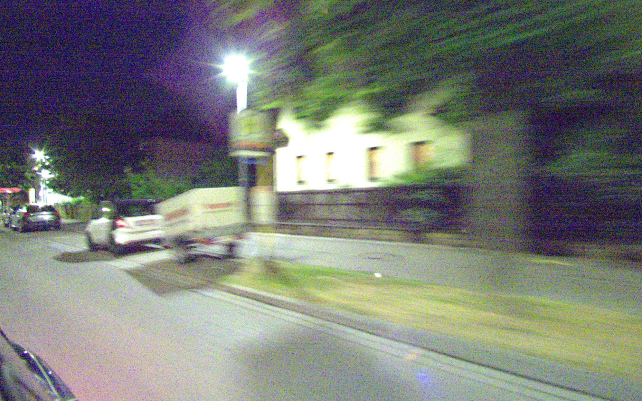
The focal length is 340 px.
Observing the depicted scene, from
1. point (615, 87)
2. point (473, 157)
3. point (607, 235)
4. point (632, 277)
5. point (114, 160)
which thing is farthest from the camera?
point (114, 160)

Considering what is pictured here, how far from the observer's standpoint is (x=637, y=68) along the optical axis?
342 centimetres

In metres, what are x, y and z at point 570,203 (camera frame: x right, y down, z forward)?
(5.00, 0.05, 6.98)

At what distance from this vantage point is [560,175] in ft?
22.5

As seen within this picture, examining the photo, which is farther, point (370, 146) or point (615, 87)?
point (370, 146)

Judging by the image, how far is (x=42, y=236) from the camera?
52.3ft

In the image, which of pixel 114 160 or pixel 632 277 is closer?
pixel 632 277

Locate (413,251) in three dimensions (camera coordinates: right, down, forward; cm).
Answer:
(213, 115, 799)

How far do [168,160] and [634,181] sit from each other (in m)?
30.7

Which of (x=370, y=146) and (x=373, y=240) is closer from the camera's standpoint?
(x=373, y=240)

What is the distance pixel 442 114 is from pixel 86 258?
9.44m

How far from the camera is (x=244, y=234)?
814cm

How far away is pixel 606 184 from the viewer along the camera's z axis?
652 cm

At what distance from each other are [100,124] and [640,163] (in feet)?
97.5

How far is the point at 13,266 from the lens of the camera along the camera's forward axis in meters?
8.23

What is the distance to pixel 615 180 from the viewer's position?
629 cm

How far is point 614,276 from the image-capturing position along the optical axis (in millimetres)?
5290

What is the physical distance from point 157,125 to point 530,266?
1340 inches

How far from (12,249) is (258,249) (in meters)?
8.83

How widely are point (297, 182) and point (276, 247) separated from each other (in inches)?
292

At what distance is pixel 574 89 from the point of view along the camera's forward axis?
14.8 feet

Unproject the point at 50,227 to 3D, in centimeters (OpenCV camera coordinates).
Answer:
(-1512, 149, 1906)

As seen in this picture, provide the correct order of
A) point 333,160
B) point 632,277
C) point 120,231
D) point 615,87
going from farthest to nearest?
point 333,160
point 120,231
point 632,277
point 615,87
